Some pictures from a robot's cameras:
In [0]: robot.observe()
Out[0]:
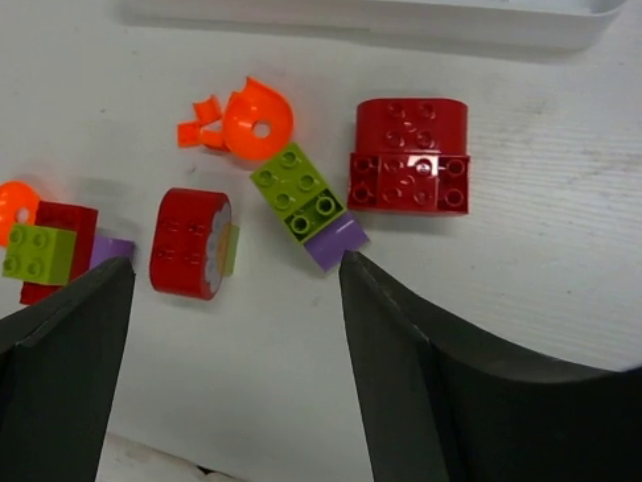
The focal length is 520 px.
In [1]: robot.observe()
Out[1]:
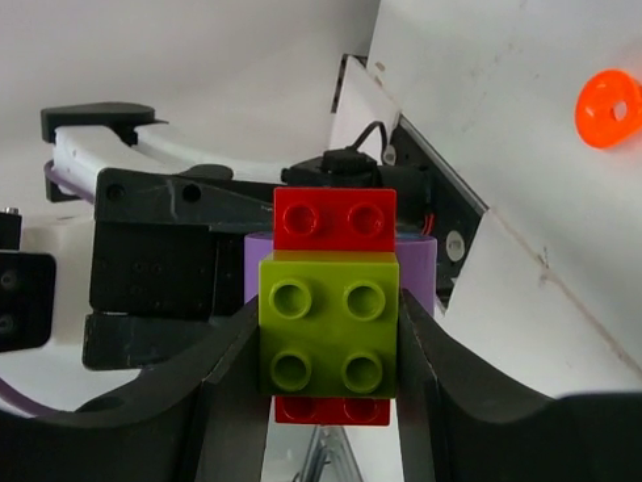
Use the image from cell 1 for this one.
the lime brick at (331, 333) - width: 0.031 metres
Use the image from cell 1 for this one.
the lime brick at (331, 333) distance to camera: 0.117 metres
